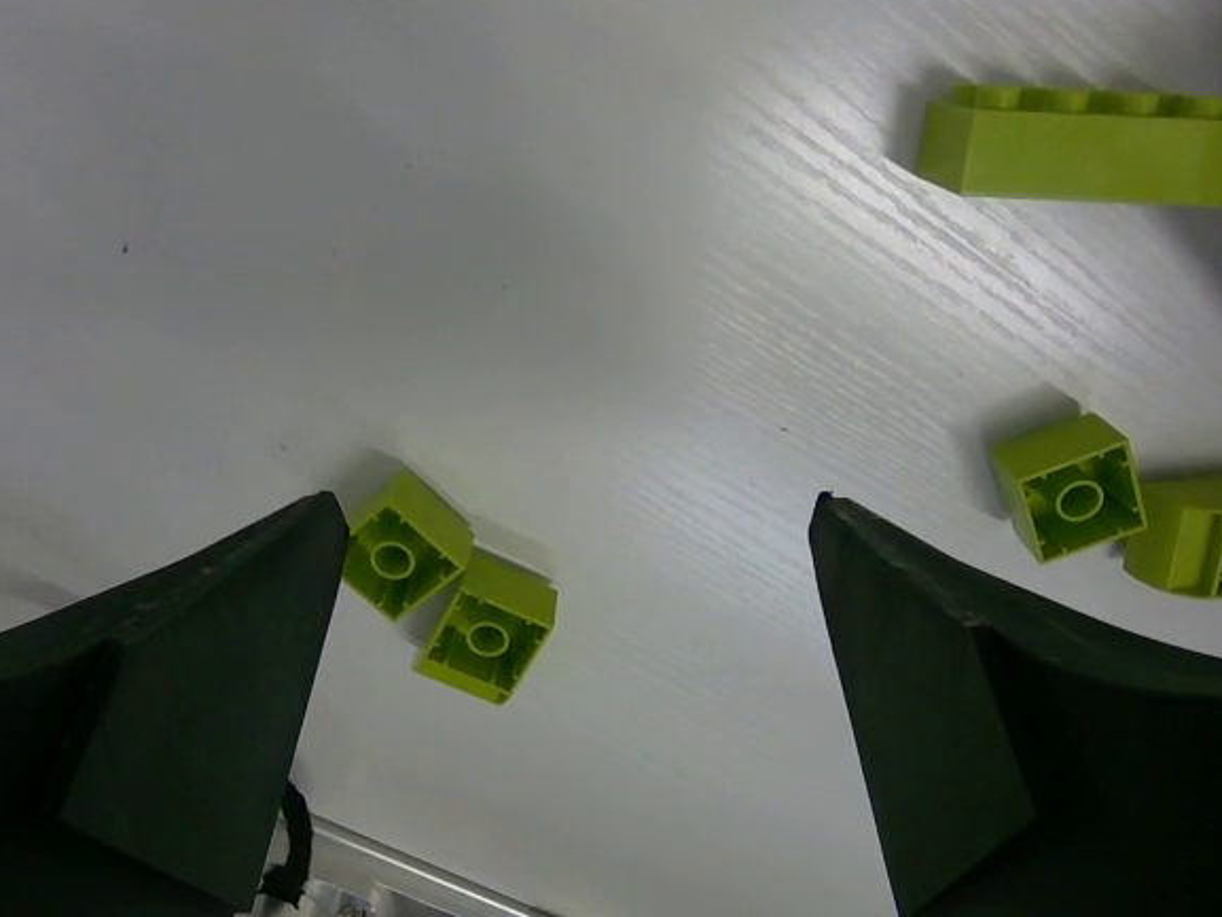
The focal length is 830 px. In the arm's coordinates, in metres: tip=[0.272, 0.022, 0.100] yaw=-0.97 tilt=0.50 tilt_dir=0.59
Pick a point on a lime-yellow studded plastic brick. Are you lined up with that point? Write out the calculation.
Lime-yellow studded plastic brick: pixel (996, 142)
Going straight down, the gripper lands at: (583, 356)
Gap right in the picture: about 0.094 m
Gap up in the picture: about 0.059 m
Picture right, in the arm's axes = (cos(yaw), sin(yaw)) = (cos(-0.97), sin(-0.97)) = (0.565, -0.825)
Picture up, in the arm's axes = (-sin(yaw), cos(yaw)) = (0.825, 0.565)
Move = gap right * picture right + gap up * picture up = 0.094 * (0.565, -0.825) + 0.059 * (0.825, 0.565) = (0.102, -0.044) m
New position = tip + move = (0.272, 0.022) + (0.102, -0.044) = (0.374, -0.022) m
Length of the move = sqrt(0.102^2 + (-0.044)^2) = 0.111 m
Lined up (within 0.02 m)? 0.111 >= 0.02, so no
